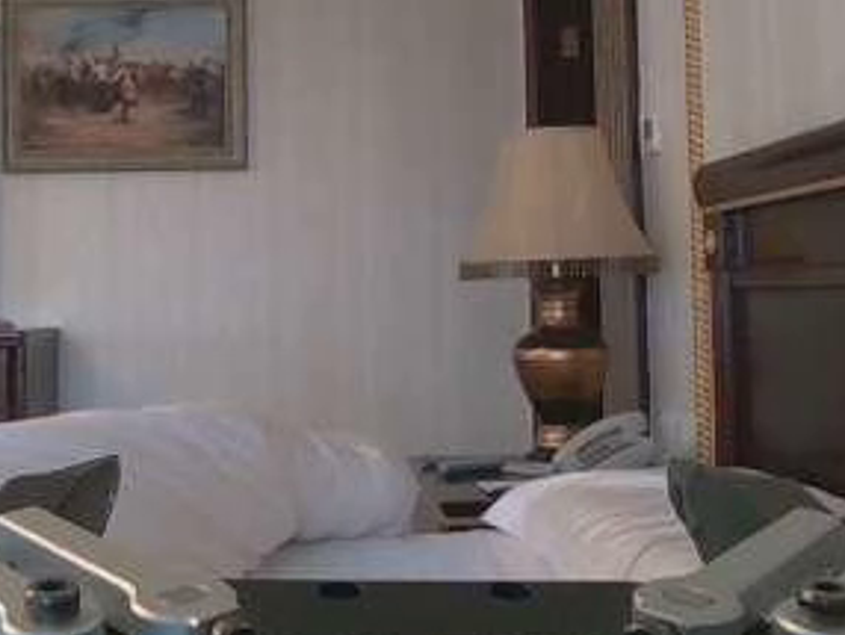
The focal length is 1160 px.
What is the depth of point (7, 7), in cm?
359.0
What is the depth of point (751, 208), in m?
1.834
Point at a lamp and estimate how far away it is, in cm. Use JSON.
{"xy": [553, 220], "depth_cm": 230.8}
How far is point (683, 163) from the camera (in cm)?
224.8
